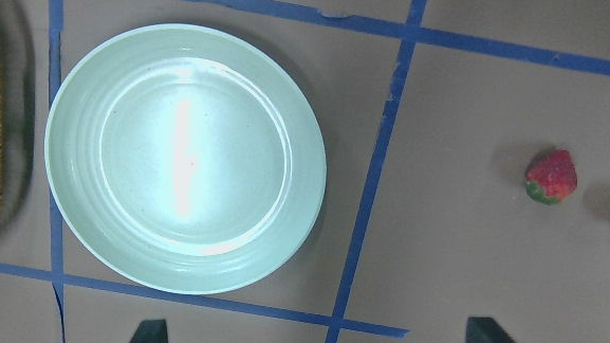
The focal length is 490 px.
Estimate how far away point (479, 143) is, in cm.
35.9
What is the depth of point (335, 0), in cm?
32.5
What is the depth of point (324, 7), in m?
0.327
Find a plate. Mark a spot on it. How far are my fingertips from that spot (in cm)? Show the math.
Where the fingertips would meet: at (315, 330), depth ~ 15.9 cm
Plate: at (185, 160), depth ~ 36.6 cm
Ahead = object depth - fingertip depth = 36.6 - 15.9 = 20.7 cm
Right of the fingertips ~ -8.1 cm
Down from the fingertips ~ -7.6 cm
Total distance = sqrt(ahead**2 + right**2 + down**2) = sqrt(20.7**2 + (-8.1)**2 + (-7.6)**2) = 23.5 cm
